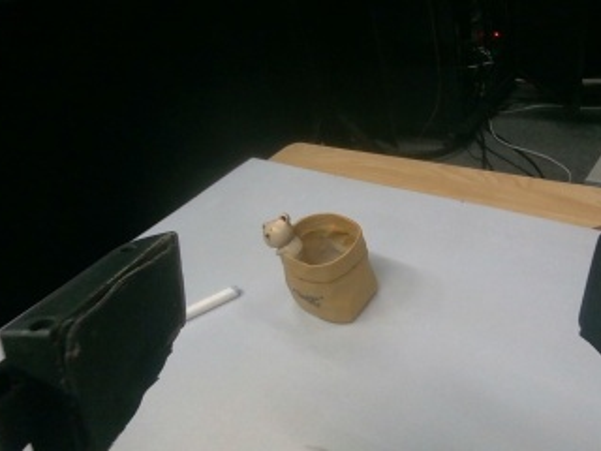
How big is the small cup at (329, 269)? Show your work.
Actual span ≈ 10.5 cm
Edge pixels: (304, 216), (354, 319)
Span in the image = sqrt((354 - 304)^2 + (319 - 216)^2) = 114 px
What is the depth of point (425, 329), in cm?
34.7
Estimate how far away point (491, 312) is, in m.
0.344
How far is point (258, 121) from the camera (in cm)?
135.2
